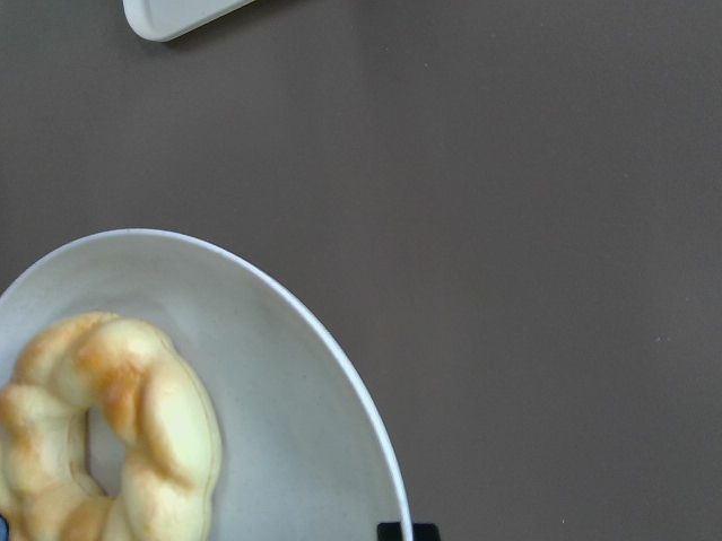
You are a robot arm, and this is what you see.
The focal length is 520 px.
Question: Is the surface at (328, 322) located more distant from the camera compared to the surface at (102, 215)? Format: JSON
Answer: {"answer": false}

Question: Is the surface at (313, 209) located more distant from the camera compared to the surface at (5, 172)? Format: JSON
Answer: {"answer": false}

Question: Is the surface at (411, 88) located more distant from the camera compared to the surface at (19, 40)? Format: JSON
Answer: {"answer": false}

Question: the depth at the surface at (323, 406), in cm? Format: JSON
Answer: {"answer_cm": 16.2}

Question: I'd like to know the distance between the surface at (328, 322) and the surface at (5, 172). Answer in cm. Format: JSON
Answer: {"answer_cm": 34.2}

